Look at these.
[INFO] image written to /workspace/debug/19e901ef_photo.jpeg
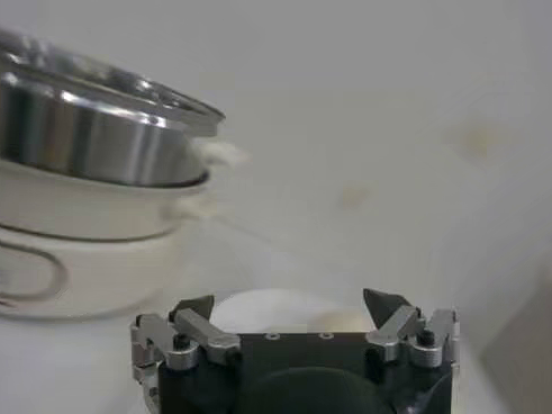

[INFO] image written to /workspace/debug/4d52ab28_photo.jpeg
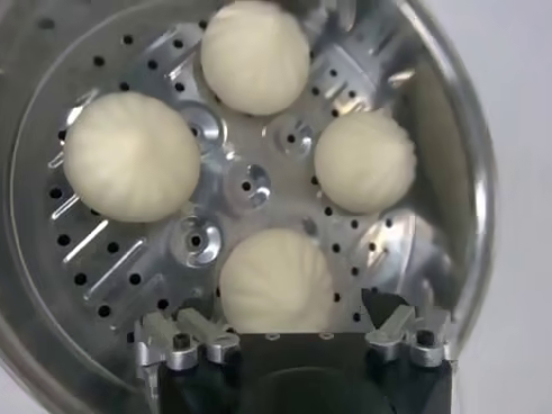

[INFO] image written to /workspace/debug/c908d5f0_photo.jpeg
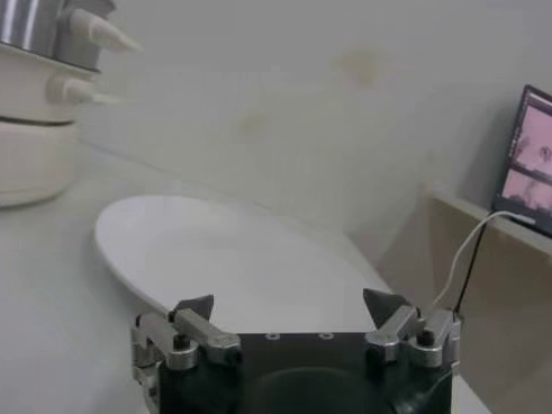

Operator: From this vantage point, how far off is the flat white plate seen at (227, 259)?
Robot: 426 millimeters
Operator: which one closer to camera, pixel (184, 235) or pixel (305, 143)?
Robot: Pixel (184, 235)
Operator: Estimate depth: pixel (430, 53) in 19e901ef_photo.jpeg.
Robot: 612 millimeters
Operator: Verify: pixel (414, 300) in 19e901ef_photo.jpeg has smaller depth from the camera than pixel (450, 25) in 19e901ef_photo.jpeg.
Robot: No
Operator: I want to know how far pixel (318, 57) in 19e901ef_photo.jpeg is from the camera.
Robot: 617 millimeters
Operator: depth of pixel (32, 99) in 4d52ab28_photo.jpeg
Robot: 213 millimeters
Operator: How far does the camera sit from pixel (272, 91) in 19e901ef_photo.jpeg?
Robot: 631 millimeters
